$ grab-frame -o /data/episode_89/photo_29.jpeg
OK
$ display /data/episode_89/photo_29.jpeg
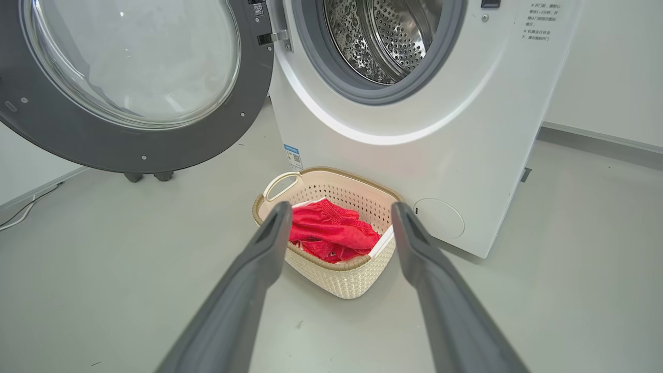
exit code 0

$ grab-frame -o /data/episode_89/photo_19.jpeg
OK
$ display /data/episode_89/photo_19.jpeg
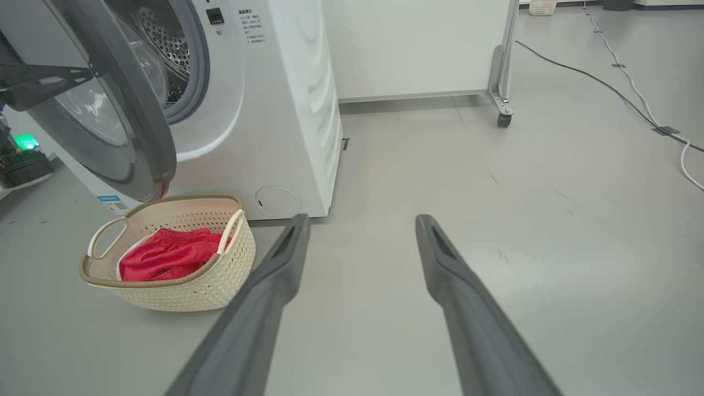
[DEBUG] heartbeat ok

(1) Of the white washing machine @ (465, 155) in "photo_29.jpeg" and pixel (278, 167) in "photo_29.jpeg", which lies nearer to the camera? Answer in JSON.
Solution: {"estimate": "white washing machine @ (465, 155) in \"photo_29.jpeg\""}
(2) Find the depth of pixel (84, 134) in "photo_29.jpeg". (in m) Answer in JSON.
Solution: {"estimate_m": 0.362}
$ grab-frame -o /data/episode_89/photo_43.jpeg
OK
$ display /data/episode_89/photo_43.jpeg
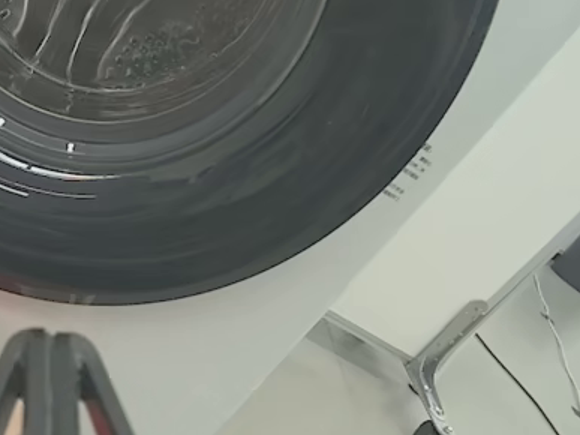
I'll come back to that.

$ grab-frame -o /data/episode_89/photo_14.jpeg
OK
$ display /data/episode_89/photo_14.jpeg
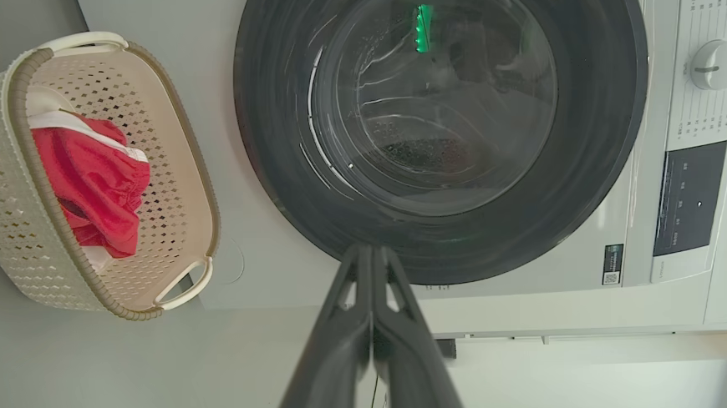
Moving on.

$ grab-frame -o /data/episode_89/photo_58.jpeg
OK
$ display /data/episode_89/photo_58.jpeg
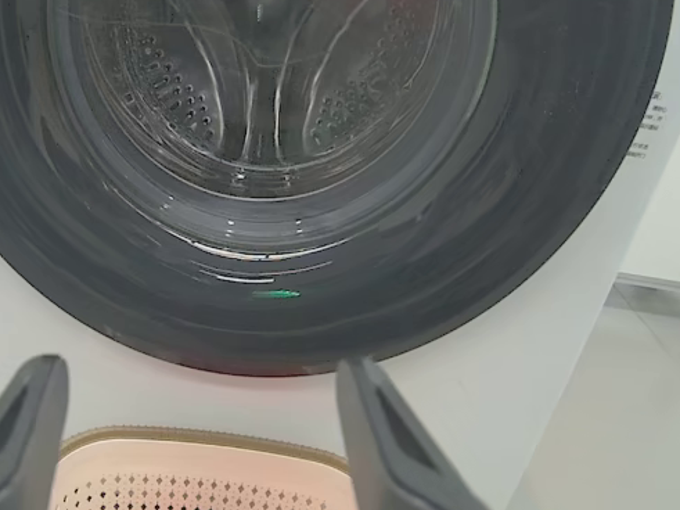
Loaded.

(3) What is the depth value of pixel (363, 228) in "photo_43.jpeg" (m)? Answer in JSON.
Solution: {"estimate_m": 0.552}
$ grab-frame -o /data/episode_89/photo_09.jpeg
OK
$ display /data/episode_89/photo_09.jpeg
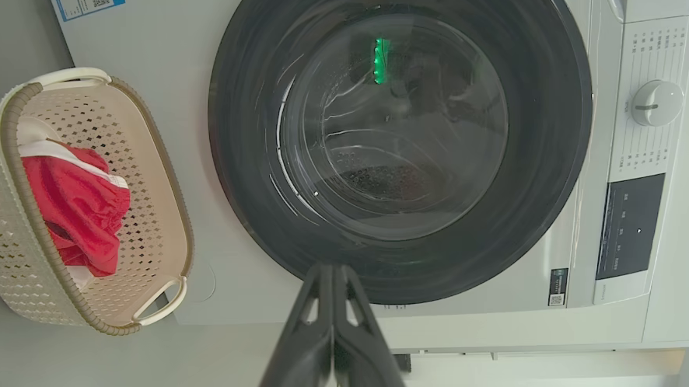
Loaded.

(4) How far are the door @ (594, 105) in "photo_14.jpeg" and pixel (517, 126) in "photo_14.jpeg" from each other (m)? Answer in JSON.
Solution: {"estimate_m": 0.085}
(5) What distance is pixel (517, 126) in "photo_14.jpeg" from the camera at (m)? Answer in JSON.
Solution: {"estimate_m": 0.487}
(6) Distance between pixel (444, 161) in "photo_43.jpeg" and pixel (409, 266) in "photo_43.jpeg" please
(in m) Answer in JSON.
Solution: {"estimate_m": 0.690}
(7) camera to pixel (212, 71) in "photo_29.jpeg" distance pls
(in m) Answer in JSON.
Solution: {"estimate_m": 0.436}
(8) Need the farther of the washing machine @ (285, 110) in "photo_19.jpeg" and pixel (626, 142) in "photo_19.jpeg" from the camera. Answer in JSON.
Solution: {"estimate": "pixel (626, 142) in \"photo_19.jpeg\""}
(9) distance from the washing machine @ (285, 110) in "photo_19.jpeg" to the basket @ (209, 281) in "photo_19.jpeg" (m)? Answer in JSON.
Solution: {"estimate_m": 0.329}
